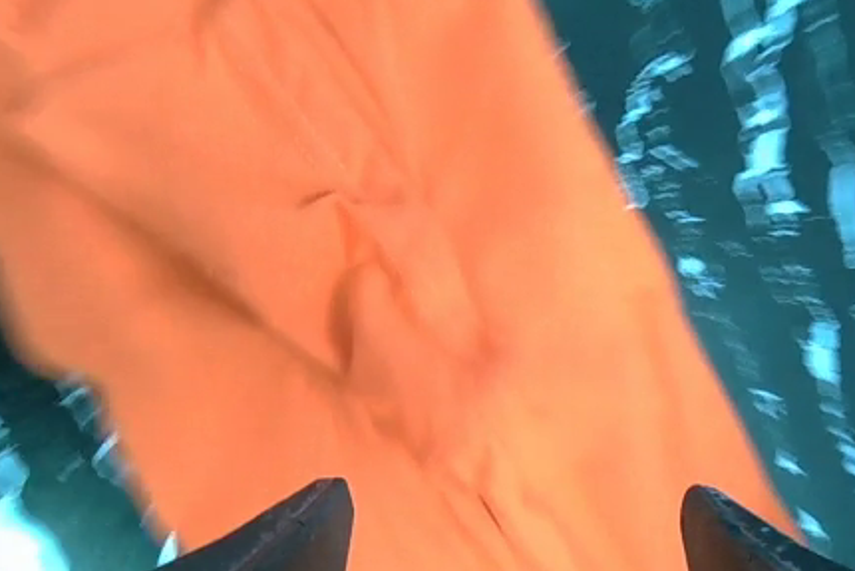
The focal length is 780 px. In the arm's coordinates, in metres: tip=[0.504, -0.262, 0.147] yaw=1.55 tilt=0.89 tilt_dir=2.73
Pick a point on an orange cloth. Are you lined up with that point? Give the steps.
Orange cloth: at (273, 172)
Going straight down, the gripper lands at: (357, 437)
Offset right in the picture ≈ -0.028 m
Offset up in the picture ≈ 0.085 m
Picture right, in the arm's axes = (cos(yaw), sin(yaw)) = (cos(1.55), sin(1.55)) = (0.021, 1.000)
Picture up, in the arm's axes = (-sin(yaw), cos(yaw)) = (-1.000, 0.021)
Move = offset right * picture right + offset up * picture up = -0.028 * (0.021, 1.000) + 0.085 * (-1.000, 0.021) = (-0.086, -0.026) m
Target = tip + move = (0.504, -0.262) + (-0.086, -0.026) = (0.418, -0.288) m
Distance to move = sqrt((-0.086)^2 + (-0.026)^2) = 0.090 m
Lined up (within 0.02 m)? 0.090 >= 0.02, so no
